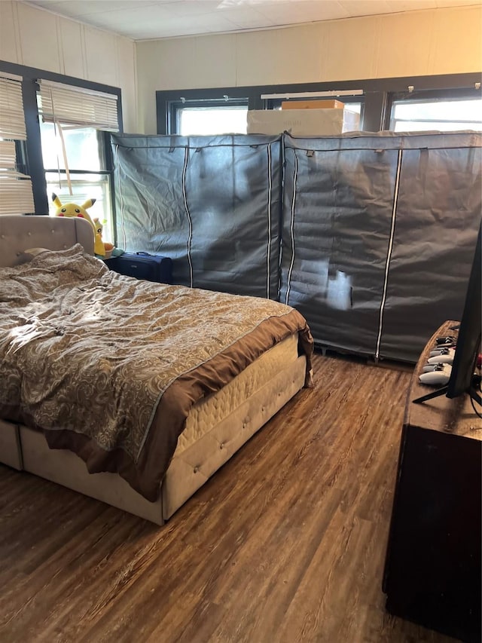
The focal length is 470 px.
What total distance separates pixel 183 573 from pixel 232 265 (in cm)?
284

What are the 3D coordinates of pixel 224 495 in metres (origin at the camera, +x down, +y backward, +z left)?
(0.83, -2.25, 0.08)

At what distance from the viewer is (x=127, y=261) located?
4.39 m

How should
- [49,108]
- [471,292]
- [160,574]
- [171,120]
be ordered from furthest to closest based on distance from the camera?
1. [171,120]
2. [49,108]
3. [160,574]
4. [471,292]

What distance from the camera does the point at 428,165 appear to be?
334 centimetres

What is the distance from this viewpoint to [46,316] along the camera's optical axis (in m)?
2.78

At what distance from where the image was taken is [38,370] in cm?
222

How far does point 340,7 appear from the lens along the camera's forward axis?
3.55m

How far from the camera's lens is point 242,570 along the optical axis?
1.83m

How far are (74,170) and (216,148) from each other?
4.44ft

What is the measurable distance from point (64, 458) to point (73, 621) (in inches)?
30.0

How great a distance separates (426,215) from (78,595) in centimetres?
311

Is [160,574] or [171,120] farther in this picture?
[171,120]

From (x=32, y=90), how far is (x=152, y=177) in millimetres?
1176

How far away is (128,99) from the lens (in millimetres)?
4762

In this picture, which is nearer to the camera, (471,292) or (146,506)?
(471,292)

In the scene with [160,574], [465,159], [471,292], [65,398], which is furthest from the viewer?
[465,159]

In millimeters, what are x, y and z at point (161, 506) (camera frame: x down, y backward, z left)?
(782, -2010, 337)

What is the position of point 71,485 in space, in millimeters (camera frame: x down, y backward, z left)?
(775, -2238, 798)

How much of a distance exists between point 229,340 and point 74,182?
2.80 meters

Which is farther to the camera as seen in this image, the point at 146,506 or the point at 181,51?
the point at 181,51

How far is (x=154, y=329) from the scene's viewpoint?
2643 millimetres

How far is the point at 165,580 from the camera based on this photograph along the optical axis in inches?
69.5
